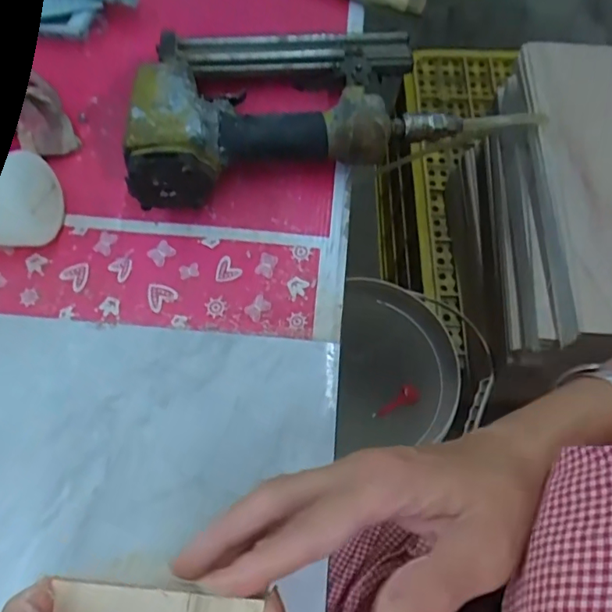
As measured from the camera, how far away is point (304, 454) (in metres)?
0.346

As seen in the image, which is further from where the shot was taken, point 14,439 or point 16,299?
point 16,299

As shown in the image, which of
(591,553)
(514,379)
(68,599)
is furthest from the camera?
(514,379)

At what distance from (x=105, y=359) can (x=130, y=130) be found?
0.520 ft

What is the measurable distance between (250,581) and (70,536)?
16.7cm

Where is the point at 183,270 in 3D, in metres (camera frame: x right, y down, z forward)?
(-0.092, -0.027, 0.405)

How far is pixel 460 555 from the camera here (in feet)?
0.692

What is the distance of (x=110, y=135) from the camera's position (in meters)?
0.448

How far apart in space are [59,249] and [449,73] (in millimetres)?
861

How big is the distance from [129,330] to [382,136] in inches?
9.16

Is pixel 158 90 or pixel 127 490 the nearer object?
pixel 127 490

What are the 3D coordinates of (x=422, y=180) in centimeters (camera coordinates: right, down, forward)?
(18.9, -20.3, 86.9)

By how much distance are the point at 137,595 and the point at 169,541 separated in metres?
0.113

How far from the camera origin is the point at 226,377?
35.9cm

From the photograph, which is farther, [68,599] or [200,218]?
[200,218]

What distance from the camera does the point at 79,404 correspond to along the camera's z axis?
359 millimetres

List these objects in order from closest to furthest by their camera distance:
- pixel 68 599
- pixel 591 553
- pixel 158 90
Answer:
1. pixel 591 553
2. pixel 68 599
3. pixel 158 90

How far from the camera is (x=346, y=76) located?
0.446 m

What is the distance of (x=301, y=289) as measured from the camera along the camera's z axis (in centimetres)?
40.0

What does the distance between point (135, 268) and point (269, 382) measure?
13.6 cm

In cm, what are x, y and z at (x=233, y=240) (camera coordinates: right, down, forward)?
(-5.6, -5.0, 41.3)

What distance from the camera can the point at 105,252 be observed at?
408mm

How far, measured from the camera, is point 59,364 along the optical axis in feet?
1.206
